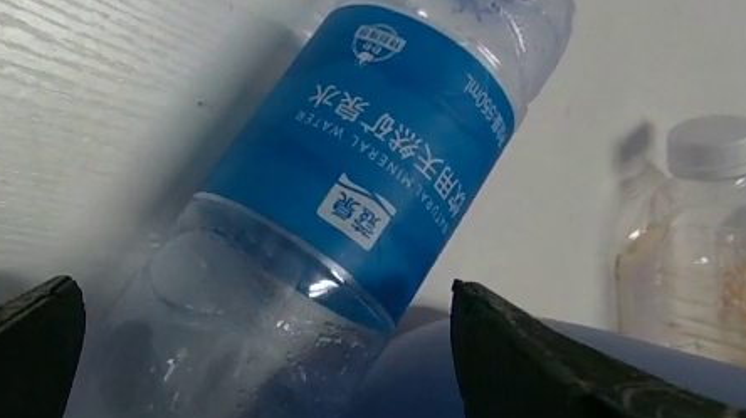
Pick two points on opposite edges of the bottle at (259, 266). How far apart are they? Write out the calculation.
Actual size ≈ 5.8 cm
Edge pixels: (184, 214), (379, 351)
Size in the image = √((379 − 184)² + (351 − 214)²) = 238 px
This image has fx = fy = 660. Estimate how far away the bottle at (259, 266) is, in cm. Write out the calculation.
Depth = focal length × actual size / size in the image = 660 × 5.8 / 238 = 16.1 cm
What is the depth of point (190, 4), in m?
0.175
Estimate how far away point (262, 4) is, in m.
0.189
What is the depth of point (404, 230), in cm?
15.5
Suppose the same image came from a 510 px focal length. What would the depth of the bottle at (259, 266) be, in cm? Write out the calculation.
Depth = focal length × actual size / size in the image = 510 × 5.8 / 238 = 12.4 cm
